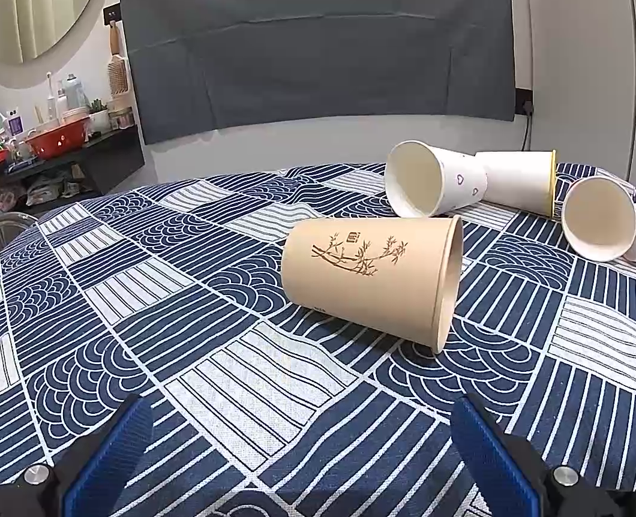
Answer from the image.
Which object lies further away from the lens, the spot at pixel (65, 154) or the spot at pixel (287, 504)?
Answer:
spot at pixel (65, 154)
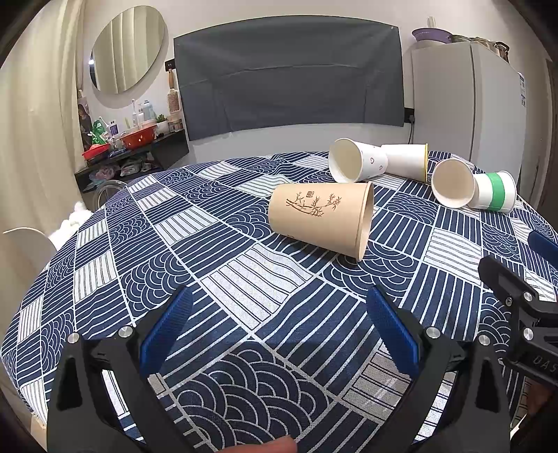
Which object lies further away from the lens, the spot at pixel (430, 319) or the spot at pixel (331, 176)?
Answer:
spot at pixel (331, 176)
